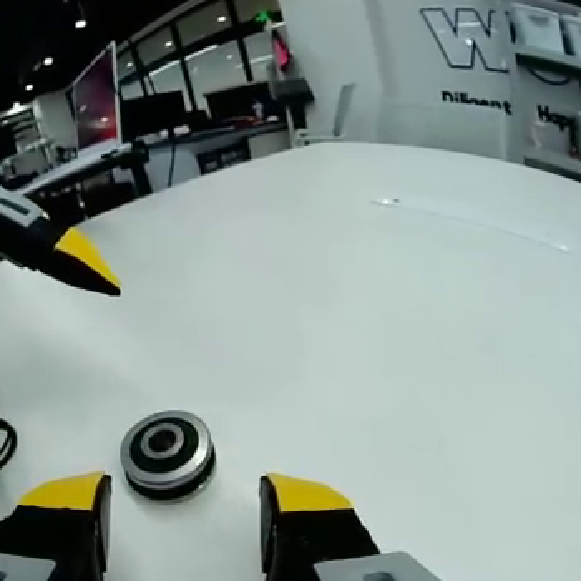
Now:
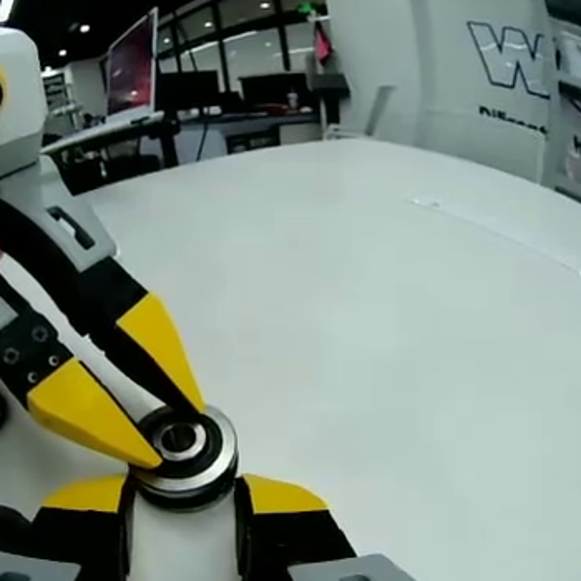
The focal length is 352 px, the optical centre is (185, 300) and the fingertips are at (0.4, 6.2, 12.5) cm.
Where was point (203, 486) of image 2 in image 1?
[184, 477]
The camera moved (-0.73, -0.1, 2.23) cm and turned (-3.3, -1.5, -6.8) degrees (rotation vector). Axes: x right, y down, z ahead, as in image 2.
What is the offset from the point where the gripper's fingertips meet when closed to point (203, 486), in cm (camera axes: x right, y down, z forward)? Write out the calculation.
In image 1: (184, 477)
Lens distortion: large, but it mostly cancels out here
Corrected for the turn = (184, 477) rotated by (3.3, 1.5, 6.8) degrees = (174, 451)
Shift in y = 451 − 486 = -35 px
Pixels from centre = 451 − 300 = 151 px
Depth = (focal length × move down − pixels from centre × move ahead) ÷ shift = (352 × (-0.1) − 151 × 2.23) ÷ (-35) = (-35.2 − 336.73) ÷ (-35) = -371.93 ÷ (-35) = 10.6 cm
Right of the camera ≈ 0.6 cm
Down from the camera ≈ 6.2 cm
From the fingertips = (right, down, depth) − fingertips = (0.6, 6.2, 10.6) − (0.4, 6.2, 12.5) = (0.2, 0.0, -1.9) cm
Would closing now pinch that exact spot? yes
